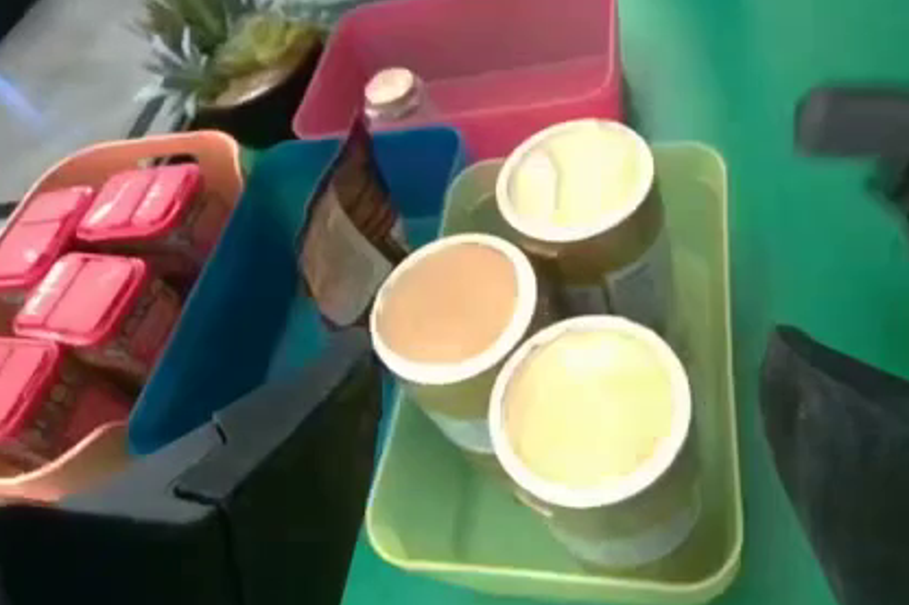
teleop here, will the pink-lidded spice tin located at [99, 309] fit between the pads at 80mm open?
Yes

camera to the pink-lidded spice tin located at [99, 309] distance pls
362mm

